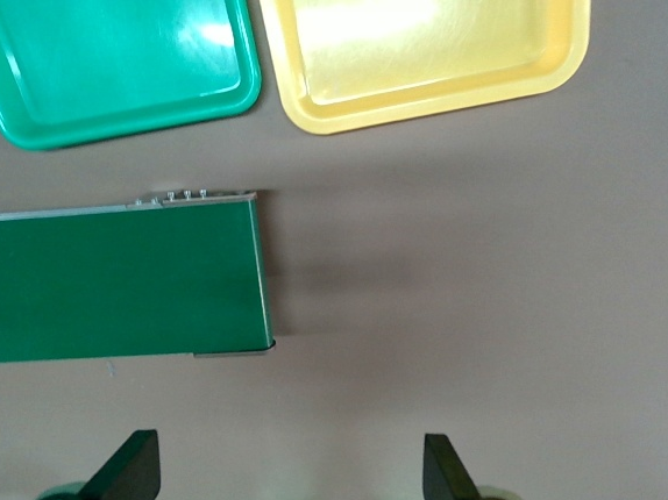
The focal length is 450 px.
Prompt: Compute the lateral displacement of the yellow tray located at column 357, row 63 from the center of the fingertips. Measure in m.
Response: 0.043 right

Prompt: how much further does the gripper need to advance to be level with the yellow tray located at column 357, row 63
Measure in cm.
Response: 27.3

